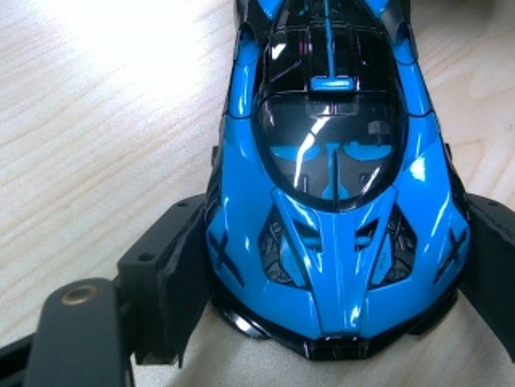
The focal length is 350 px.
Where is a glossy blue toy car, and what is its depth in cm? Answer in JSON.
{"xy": [335, 207], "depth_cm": 7.6}
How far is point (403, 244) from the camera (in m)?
0.08
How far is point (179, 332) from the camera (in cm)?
6.9
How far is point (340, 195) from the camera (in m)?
0.08
